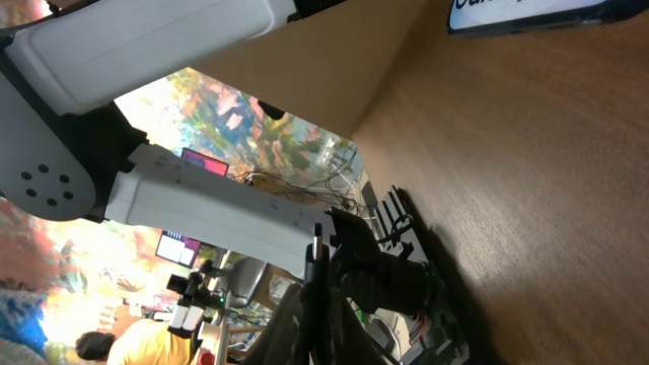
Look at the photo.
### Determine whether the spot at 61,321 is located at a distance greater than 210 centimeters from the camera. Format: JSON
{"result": true}

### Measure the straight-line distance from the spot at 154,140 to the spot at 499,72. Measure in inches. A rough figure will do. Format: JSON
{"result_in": 103}

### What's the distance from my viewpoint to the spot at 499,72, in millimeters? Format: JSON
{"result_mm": 441}

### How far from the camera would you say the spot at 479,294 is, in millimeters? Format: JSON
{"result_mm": 350}

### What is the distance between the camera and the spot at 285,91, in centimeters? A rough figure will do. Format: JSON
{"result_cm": 80}

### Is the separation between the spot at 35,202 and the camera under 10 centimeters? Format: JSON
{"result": false}

